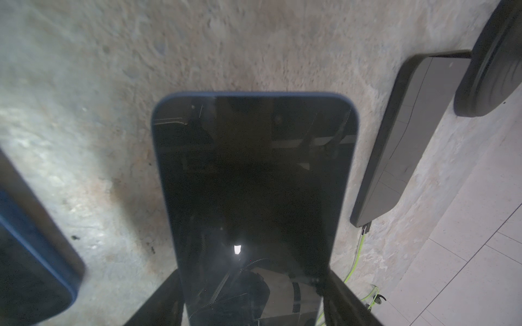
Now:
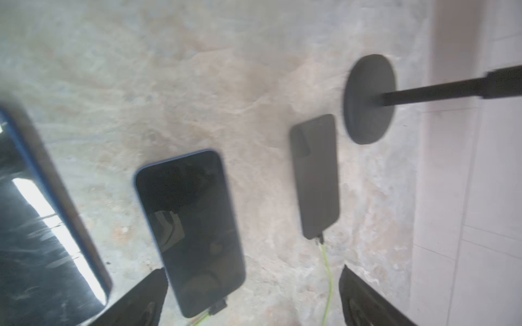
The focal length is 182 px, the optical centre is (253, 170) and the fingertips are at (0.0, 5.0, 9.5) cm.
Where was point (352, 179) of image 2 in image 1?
[425, 160]
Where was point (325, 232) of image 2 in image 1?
[373, 220]
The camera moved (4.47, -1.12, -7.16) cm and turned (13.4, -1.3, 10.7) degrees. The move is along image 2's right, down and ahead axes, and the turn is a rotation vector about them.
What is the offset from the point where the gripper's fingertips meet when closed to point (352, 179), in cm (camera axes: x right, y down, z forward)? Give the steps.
Match in image 1: (425, 160)
Lens distortion: small
With the camera's turn undone = (425, 160) rotated by (-13.4, 1.3, -10.7) degrees = (431, 170)
Parallax in x = 431 - 352 = 79 px
Pixels from centre = 431 - 253 = 178 px
Depth = (focal length * move right - pixels from centre * move ahead) / parallax = (182 * 4.47 - 178 * (-7.16)) / 79 = (813.54 - (-1274.48)) / 79 = 2088.02 / 79 = 26.4 cm
Right of the camera = (x - centre x) * depth / focal length = (352 - 253) * 26.4 / 182 = 14.4 cm
Down from the camera = (y - centre y) * depth / focal length = (179 - 170) * 26.4 / 182 = 1.3 cm
From the fingertips = (right, down, depth) - fingertips = (14.4, 1.3, 26.4) - (0.0, 5.0, 9.5) = (14.4, -3.7, 16.9) cm
Between the fingers? no
